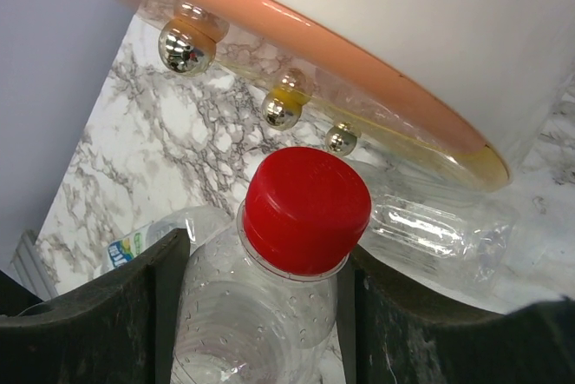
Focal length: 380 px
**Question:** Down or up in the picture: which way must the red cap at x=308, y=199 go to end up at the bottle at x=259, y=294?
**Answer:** Down.

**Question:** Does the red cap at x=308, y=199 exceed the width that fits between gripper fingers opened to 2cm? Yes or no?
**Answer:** Yes.

